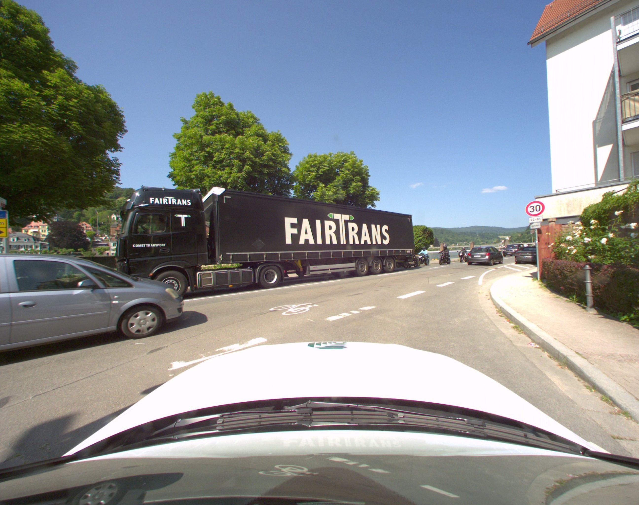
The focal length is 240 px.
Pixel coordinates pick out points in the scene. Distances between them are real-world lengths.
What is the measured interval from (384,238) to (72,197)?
59.1ft

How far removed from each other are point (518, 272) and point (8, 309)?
18294 mm

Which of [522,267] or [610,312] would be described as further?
[522,267]

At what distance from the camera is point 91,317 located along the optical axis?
156 inches

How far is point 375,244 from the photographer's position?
14.8m

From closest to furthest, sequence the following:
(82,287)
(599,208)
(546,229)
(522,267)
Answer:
(82,287), (599,208), (546,229), (522,267)

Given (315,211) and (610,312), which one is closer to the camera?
(610,312)

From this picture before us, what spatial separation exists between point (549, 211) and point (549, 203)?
1.04ft

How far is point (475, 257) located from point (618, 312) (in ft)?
50.2

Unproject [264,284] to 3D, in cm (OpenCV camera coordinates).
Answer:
(-253, 139, 1016)

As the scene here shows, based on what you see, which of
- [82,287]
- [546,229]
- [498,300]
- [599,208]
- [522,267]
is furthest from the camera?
[522,267]

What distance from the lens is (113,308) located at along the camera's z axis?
438cm

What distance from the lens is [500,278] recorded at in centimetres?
1032

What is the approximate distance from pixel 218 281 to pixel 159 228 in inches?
106

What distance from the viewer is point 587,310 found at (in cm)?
466

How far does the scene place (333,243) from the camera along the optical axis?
12687mm

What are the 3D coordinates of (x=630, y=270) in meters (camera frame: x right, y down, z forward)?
(4.94, 0.30, 3.85)

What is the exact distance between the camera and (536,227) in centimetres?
916

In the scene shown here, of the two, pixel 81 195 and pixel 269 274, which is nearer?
pixel 269 274

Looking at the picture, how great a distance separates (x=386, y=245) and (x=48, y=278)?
1430 centimetres

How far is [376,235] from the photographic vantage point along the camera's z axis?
1500cm

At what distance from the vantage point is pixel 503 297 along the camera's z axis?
642cm

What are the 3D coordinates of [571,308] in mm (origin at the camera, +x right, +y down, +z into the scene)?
(5102, 1158, 4922)
